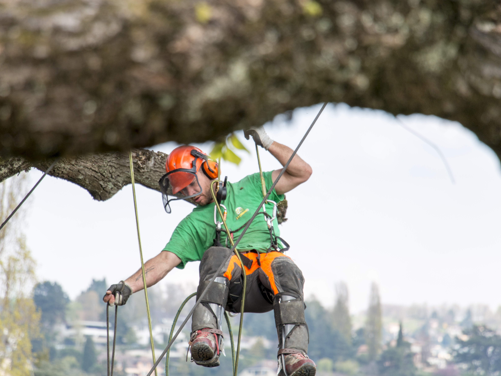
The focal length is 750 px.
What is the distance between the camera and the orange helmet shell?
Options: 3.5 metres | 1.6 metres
3.5 metres
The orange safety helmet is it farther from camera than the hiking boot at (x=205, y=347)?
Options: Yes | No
Yes
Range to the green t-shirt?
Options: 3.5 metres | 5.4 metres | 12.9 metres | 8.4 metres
3.5 metres
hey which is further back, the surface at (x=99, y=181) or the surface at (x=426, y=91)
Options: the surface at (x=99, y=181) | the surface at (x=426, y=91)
the surface at (x=99, y=181)
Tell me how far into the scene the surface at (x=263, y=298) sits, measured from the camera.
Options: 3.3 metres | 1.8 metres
3.3 metres
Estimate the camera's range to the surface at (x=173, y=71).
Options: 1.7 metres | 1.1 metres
1.7 metres
